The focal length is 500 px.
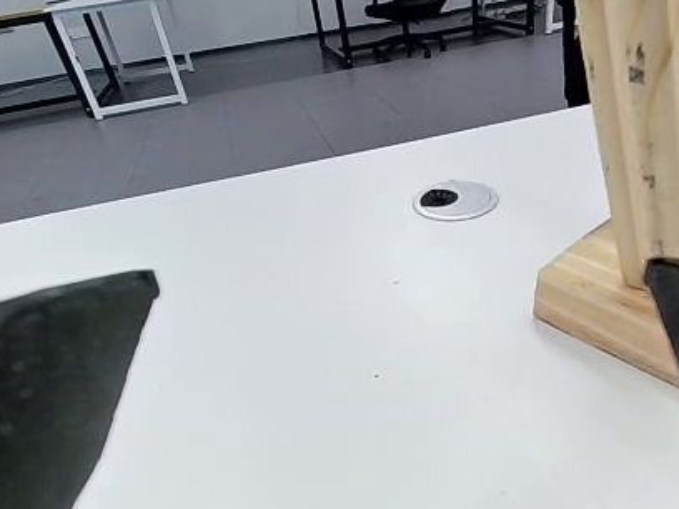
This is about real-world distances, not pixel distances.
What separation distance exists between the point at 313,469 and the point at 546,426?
0.326 ft

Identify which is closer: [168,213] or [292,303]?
[292,303]

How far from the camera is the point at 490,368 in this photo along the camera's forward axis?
242mm

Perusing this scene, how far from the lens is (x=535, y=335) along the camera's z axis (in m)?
0.258

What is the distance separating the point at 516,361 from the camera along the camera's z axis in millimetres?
243

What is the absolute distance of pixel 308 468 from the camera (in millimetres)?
208

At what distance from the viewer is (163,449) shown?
226mm

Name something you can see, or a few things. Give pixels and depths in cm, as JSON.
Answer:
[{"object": "seat board", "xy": [594, 288], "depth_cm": 23.7}, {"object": "white bench", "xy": [232, 381], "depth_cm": 25.8}, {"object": "round grommet", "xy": [456, 198], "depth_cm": 40.6}]

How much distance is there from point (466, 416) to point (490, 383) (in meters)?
0.023

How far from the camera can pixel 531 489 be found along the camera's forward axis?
185 mm

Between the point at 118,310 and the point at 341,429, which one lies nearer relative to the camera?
the point at 118,310

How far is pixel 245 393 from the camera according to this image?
0.819 ft

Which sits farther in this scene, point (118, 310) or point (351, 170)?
point (351, 170)

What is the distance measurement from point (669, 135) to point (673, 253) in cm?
4.8

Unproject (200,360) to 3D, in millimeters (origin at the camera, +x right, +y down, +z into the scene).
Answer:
(-74, 57, 275)

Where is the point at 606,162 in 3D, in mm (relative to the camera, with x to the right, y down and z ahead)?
(111, -38, 204)

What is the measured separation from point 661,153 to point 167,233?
0.350 m

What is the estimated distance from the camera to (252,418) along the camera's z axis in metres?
0.235
